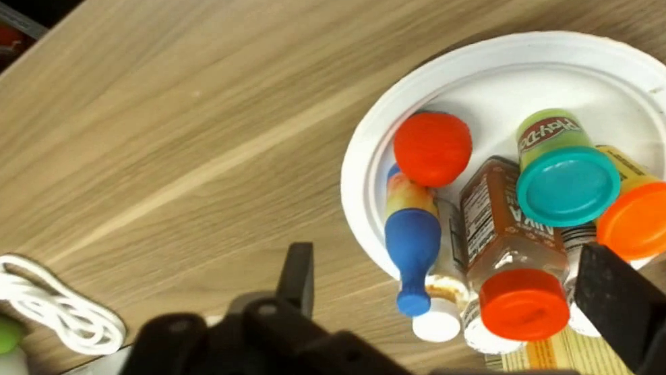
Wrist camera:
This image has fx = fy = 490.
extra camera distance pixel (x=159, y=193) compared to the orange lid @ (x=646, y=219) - 5 inches
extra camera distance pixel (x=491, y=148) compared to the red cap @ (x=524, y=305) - 3 inches
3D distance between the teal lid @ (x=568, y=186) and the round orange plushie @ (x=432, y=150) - 3 inches
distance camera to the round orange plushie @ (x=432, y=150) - 11 inches
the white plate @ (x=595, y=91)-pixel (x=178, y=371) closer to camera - pixel (x=178, y=371)
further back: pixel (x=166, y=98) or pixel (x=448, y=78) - pixel (x=166, y=98)
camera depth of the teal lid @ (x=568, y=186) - 10 inches
